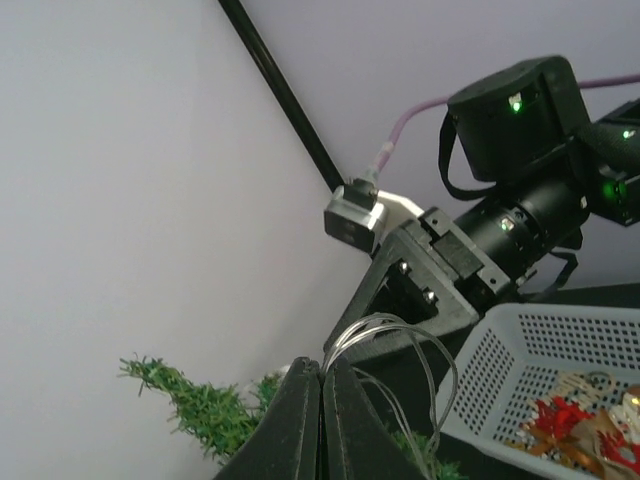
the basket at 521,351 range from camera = 27.2 in
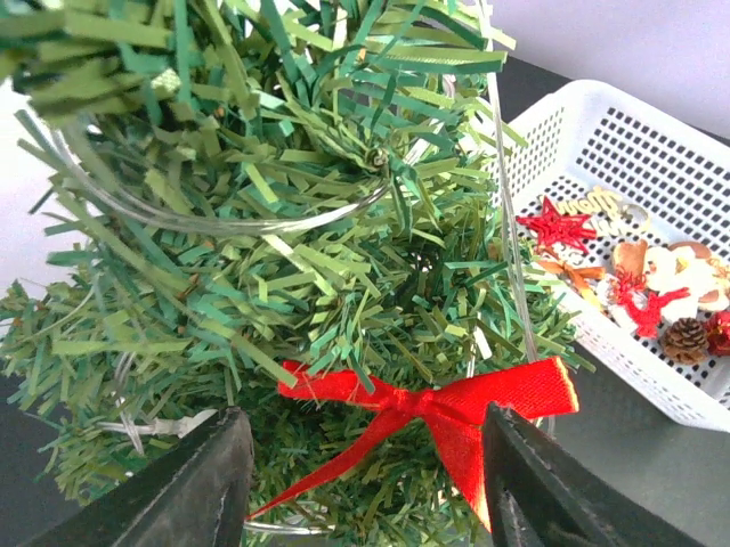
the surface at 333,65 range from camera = 2.9 in
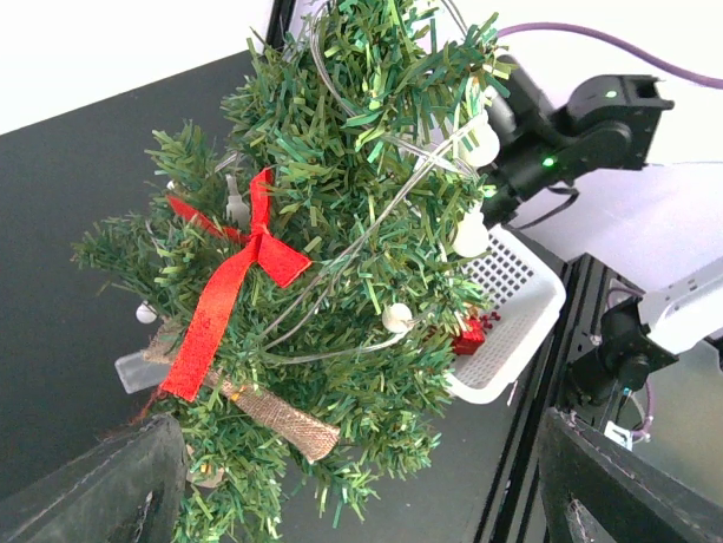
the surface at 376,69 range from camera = 6.0 in
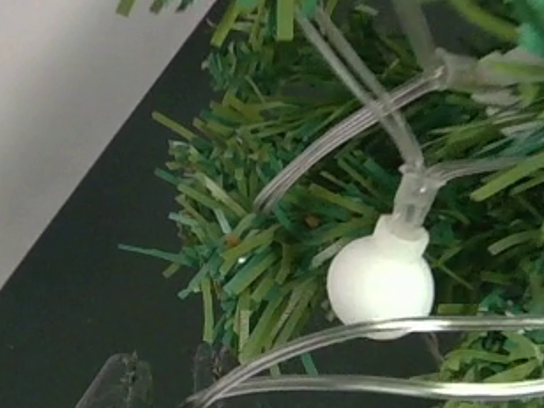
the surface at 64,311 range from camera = 17.8 in
